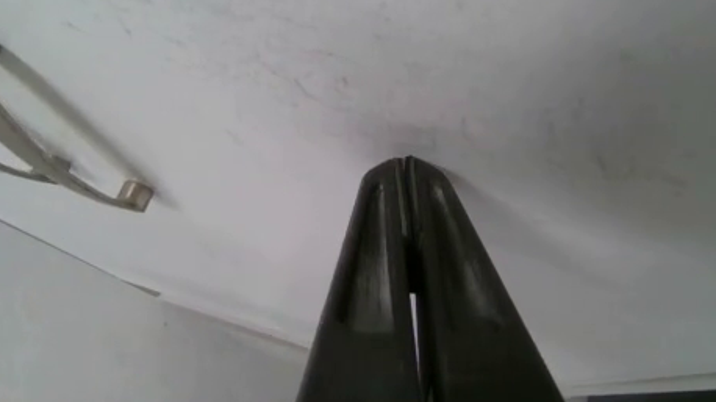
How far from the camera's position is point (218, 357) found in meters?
0.902

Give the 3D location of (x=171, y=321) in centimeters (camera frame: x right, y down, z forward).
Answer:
(-34.4, 22.1, 93.5)

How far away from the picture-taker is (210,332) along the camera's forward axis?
3.015ft

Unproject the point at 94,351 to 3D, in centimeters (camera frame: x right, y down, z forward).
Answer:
(-48.0, 27.3, 92.5)

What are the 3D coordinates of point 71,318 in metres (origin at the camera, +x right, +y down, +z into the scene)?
(-0.538, 0.220, 0.952)

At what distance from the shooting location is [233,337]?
0.908 metres

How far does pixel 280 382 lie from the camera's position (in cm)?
88.1

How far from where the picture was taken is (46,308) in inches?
37.95

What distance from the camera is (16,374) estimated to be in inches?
36.03

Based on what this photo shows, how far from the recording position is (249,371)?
889mm

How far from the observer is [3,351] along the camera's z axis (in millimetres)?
934

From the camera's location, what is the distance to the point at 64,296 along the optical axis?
972mm
